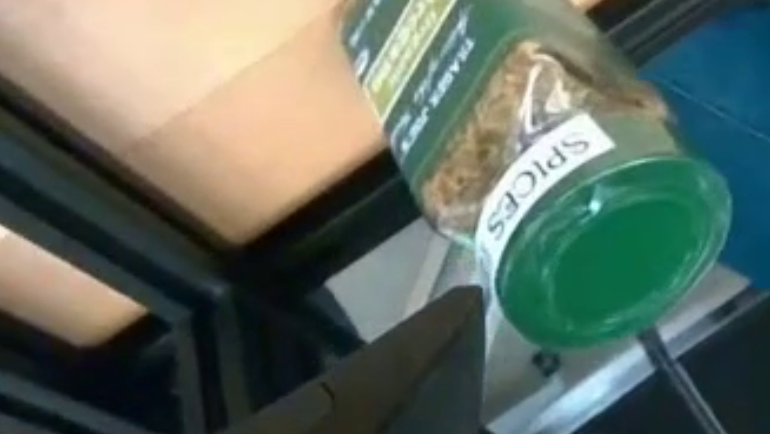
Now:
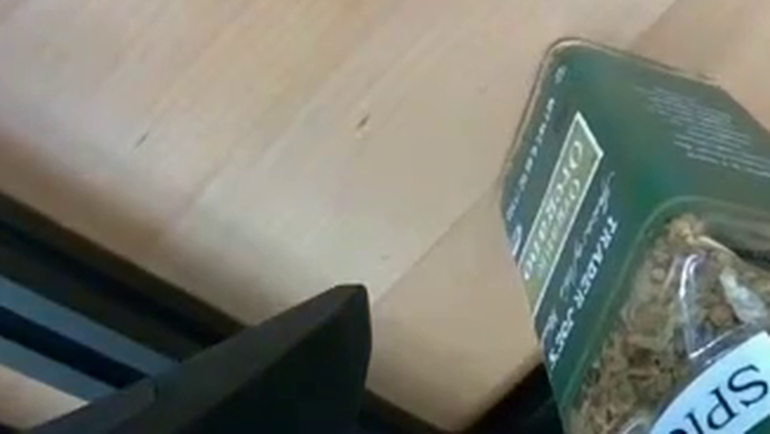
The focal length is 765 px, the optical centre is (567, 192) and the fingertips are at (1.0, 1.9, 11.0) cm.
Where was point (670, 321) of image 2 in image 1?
[513, 111]
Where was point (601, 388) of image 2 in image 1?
[454, 162]
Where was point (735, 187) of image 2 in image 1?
[562, 29]
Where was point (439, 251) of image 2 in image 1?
[260, 69]
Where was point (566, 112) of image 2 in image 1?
out of view
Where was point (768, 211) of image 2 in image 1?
[584, 47]
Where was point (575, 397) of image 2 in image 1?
[429, 171]
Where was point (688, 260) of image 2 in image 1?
[532, 69]
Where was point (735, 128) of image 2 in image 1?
out of view
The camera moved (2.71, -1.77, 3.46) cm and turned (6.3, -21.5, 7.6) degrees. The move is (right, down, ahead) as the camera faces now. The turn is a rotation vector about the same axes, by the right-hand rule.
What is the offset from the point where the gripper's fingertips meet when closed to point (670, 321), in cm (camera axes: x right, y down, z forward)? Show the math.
In image 1: (513, 111)
Lens distortion: small
With the camera's turn undone = (513, 111) rotated by (-6.3, 21.5, -7.6) degrees = (801, 183)
Disparity in y = 183 - 321 = -138 px
Pixels from centre = 183 - 192 = -9 px
Depth = (focal length * move down - pixels from centre * move ahead) / disparity = (765 * (-1.77) - (-9) * 3.46) / (-138) = (-1354.05 - (-31.14)) / (-138) = -1322.91 / (-138) = 9.6 cm
Right of the camera = (x - centre x) * depth / focal length = (670 - 567) * 9.6 / 765 = 1.3 cm
Down from the camera = (y - centre y) * depth / focal length = (321 - 192) * 9.6 / 765 = 1.6 cm
From the fingertips = (right, down, depth) - fingertips = (1.3, 1.6, 9.6) - (1.0, 1.9, 11.0) = (0.3, -0.3, -1.4) cm
If I closed now, would that point be between the fingertips? yes
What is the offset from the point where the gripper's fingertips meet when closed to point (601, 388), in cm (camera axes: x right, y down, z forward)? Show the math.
In image 1: (454, 162)
Lens distortion: small
With the camera's turn undone = (454, 162) rotated by (-6.3, 21.5, -7.6) degrees = (747, 243)
Disparity in x = 747 - 601 = 146 px
Pixels from centre = 747 - 567 = 180 px
Depth = (focal length * move right - pixels from centre * move ahead) / disparity = (765 * 2.71 - 180 * 3.46) / 146 = (2073.15 - 622.8) / 146 = 1450.35 / 146 = 9.9 cm
Right of the camera = (x - centre x) * depth / focal length = (601 - 567) * 9.9 / 765 = 0.4 cm
Down from the camera = (y - centre y) * depth / focal length = (388 - 192) * 9.9 / 765 = 2.5 cm
From the fingertips = (right, down, depth) - fingertips = (0.4, 2.5, 9.9) - (1.0, 1.9, 11.0) = (-0.6, 0.6, -1.1) cm
If I closed now, would that point be between the fingertips? yes
